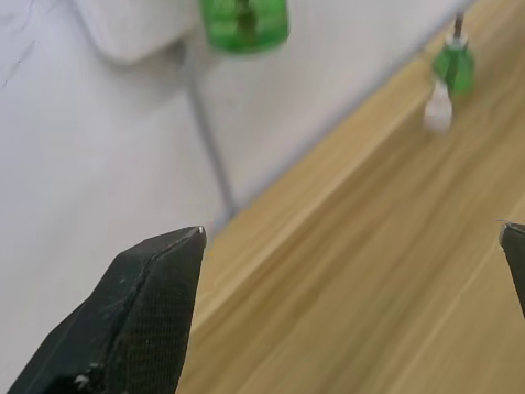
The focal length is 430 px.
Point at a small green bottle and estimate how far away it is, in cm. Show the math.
Pixel: (242, 32)
Edge pixels: (202, 19), (287, 10)
Apparent size = √((287 - 202)² + (19 - 10)²) = 85 px
True size ≈ 4.3 cm
Depth = focal length × true size / apparent size = 430 × 4.3 / 85 = 21.8 cm
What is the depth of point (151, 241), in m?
0.087
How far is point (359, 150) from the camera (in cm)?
44.2
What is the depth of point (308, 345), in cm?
31.8
